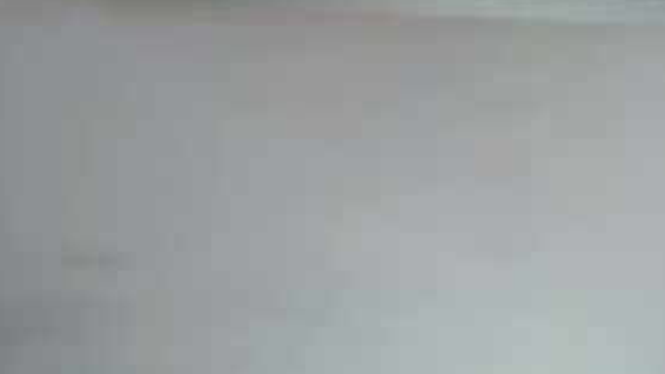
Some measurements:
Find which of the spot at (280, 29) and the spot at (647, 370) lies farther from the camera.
the spot at (647, 370)
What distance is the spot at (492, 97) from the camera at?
about 65.2 centimeters
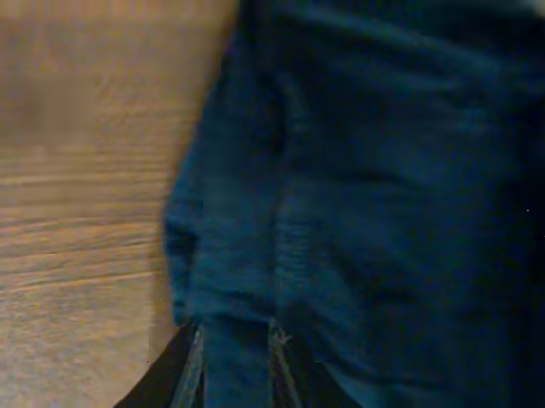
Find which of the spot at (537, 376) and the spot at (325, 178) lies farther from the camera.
the spot at (537, 376)
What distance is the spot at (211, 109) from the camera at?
about 16.2 centimeters
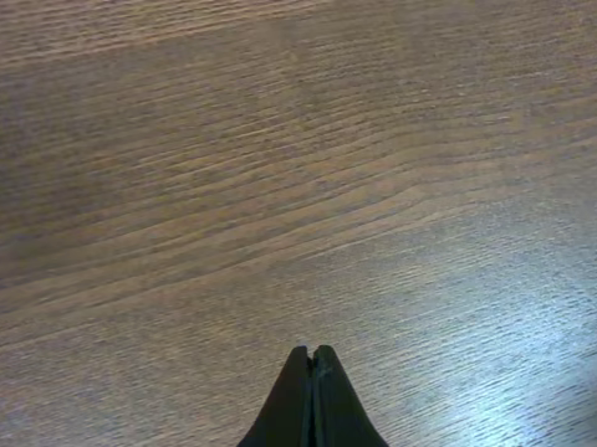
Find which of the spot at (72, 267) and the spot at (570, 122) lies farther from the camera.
the spot at (570, 122)
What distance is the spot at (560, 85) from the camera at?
about 19.3 centimeters
